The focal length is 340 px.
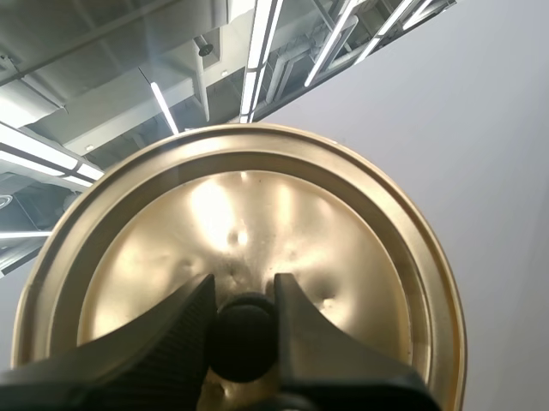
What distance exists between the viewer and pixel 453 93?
0.41m

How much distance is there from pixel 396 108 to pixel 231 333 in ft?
1.22

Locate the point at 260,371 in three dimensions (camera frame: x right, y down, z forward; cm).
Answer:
(-0.6, 5.5, 10.7)

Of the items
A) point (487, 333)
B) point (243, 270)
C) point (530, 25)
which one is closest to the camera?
point (243, 270)

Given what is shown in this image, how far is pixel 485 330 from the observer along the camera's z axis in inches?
13.77

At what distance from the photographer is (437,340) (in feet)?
0.42

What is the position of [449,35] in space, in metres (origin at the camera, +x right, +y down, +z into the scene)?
(0.221, -0.215, 0.431)

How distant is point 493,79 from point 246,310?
45.6cm

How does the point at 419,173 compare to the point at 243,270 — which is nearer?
the point at 243,270

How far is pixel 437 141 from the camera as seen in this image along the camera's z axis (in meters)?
0.40

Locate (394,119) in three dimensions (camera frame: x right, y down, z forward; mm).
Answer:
(140, -99, 404)

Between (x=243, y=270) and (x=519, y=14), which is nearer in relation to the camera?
(x=243, y=270)

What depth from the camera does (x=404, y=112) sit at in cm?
40.7

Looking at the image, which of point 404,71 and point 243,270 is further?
point 404,71

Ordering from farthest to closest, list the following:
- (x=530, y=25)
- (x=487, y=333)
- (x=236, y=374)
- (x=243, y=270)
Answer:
1. (x=530, y=25)
2. (x=487, y=333)
3. (x=243, y=270)
4. (x=236, y=374)

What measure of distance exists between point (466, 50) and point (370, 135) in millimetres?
178

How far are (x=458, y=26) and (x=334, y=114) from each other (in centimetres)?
21.0

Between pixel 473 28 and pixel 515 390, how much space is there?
429mm

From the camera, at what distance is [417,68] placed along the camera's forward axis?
0.42 meters

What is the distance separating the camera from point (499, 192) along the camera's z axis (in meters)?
0.38

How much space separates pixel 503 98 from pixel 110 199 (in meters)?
0.46

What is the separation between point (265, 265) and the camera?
0.447ft

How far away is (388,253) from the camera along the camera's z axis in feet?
0.46
